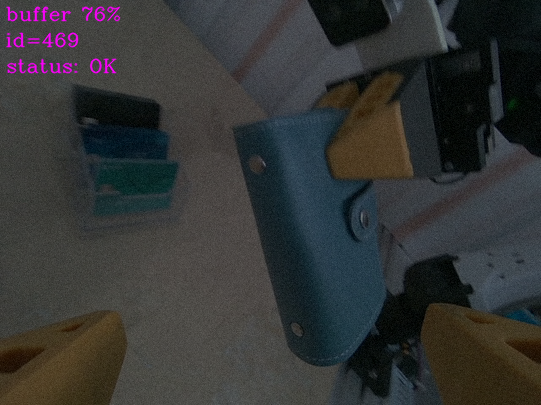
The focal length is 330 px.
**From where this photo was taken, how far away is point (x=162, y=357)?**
277 millimetres

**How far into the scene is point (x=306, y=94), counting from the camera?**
726 millimetres

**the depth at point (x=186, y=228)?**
378 millimetres

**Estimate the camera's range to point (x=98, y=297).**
272 millimetres

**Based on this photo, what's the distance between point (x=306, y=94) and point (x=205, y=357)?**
587 millimetres

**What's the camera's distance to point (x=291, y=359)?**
363 millimetres

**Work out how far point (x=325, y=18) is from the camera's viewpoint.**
192 millimetres

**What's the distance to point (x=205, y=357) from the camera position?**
302 millimetres

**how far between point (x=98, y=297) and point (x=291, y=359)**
213 millimetres

